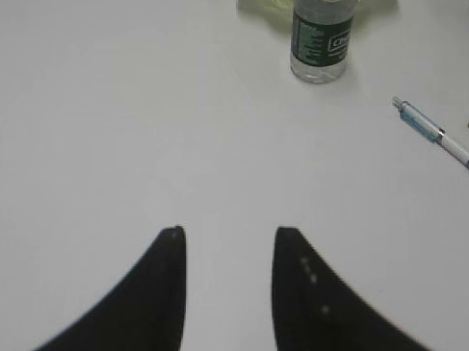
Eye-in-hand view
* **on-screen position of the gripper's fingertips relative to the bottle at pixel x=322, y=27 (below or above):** below
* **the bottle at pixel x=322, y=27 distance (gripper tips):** 14.4in
